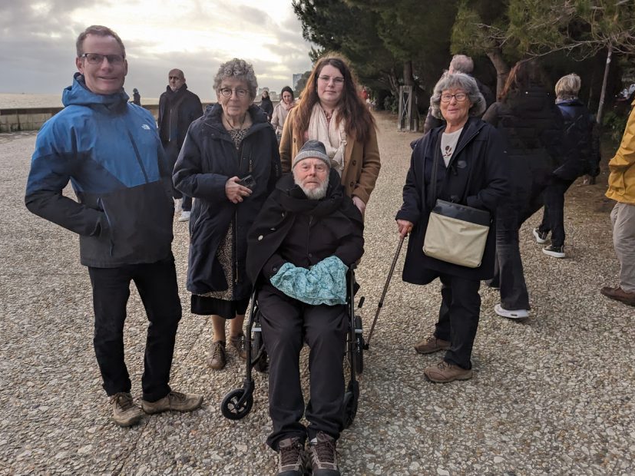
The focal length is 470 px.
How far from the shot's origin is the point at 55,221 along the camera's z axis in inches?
84.5

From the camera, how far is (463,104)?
278cm

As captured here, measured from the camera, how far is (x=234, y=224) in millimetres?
2837

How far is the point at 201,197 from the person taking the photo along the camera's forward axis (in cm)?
275

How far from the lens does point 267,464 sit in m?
2.34

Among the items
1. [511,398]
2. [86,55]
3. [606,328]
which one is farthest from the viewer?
[606,328]

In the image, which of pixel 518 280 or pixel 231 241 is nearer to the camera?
pixel 231 241

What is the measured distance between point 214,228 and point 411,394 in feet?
5.16

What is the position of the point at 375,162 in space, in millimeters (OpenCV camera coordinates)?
(409, -528, 3256)

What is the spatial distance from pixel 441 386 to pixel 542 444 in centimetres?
67

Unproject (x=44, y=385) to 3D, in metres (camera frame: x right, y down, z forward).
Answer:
(-1.71, 0.93, 2.99)

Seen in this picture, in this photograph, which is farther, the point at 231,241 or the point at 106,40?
the point at 231,241

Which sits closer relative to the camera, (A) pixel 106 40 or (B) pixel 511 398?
(A) pixel 106 40

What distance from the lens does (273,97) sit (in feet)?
166

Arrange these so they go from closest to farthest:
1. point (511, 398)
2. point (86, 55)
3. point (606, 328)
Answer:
point (86, 55) → point (511, 398) → point (606, 328)

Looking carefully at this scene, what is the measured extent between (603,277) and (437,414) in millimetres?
2880

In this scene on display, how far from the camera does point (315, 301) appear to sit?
8.47 ft

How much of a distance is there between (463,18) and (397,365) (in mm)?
8139

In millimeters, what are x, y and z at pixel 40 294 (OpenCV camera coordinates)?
(-2556, 521, 4388)

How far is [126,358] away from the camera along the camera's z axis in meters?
3.32

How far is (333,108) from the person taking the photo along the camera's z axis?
3108 millimetres

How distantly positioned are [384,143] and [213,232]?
518 inches

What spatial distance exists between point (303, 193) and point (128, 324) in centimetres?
203
